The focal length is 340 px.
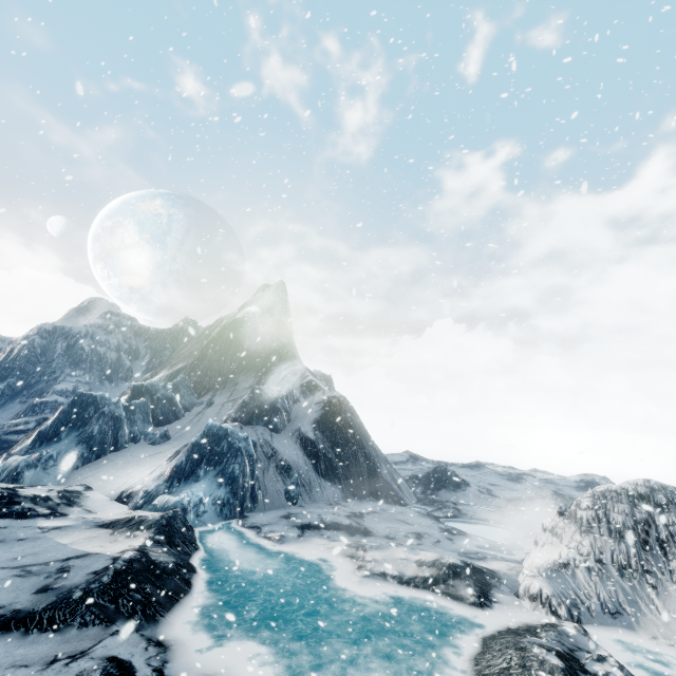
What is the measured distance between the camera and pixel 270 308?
61.2 meters

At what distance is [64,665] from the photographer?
7625mm

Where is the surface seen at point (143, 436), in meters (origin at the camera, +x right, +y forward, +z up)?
(-19.37, 33.59, -9.82)

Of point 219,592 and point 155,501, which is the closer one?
point 219,592

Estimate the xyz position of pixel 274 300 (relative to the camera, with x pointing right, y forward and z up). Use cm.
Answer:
(-1203, 6362, 706)

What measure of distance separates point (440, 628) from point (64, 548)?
1516 centimetres

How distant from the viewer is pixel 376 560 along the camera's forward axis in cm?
1644

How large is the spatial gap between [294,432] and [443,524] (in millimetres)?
15823

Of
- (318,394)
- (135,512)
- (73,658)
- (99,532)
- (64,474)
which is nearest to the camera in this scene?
(73,658)

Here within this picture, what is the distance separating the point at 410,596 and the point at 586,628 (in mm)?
6278

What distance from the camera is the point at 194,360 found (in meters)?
48.4

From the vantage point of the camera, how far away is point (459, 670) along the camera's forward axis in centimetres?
941

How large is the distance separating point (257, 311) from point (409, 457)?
42.0 metres

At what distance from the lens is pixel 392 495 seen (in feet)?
109

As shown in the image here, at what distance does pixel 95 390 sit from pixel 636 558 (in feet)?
251

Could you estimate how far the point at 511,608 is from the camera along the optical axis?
43.3 ft

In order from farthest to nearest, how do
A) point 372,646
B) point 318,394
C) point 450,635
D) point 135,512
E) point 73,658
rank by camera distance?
point 318,394 > point 135,512 > point 450,635 > point 372,646 > point 73,658

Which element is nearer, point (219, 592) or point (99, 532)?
point (219, 592)

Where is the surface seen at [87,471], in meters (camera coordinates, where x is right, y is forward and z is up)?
(-19.67, 26.50, -10.48)

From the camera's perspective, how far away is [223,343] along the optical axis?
51.5m

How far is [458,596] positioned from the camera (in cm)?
1362

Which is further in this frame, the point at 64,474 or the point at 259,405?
the point at 259,405

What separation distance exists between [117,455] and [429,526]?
1039 inches
